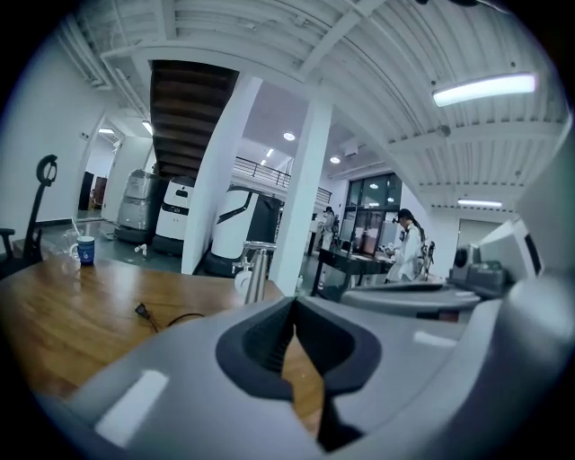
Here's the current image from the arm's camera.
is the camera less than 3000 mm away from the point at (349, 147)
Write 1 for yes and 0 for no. 0
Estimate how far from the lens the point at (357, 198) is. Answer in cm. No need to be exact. Approximately 675 cm.
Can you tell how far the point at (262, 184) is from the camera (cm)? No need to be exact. Approximately 585 cm.
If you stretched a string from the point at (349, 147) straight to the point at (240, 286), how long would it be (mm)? Approximately 6619 mm.
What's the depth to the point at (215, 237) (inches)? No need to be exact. Approximately 53 in.
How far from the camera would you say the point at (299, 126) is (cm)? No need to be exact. Approximately 420 cm.
